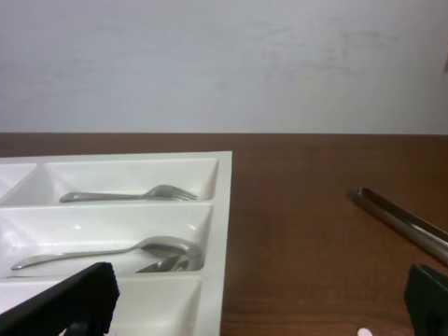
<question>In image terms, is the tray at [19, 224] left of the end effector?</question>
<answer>yes</answer>
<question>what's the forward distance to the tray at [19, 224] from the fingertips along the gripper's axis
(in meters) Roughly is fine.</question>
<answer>0.20 metres more.</answer>
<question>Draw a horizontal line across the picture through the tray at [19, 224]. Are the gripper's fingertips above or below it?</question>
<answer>In the picture, the gripper's fingertips are below the tray at [19, 224].</answer>
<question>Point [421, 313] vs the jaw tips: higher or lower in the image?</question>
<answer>Point [421, 313] is lower in the image.</answer>
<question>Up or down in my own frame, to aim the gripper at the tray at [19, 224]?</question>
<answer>In gripper coordinates, pointing straight at the tray at [19, 224] requires the gripper to move down.</answer>
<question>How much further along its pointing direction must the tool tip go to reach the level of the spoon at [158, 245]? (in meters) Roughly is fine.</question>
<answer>I'd say 0.19 metres.</answer>
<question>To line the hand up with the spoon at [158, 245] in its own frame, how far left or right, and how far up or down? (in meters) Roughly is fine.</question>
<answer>It's 0.11 metres to the left and 0.14 metres down in the gripper's frame.</answer>
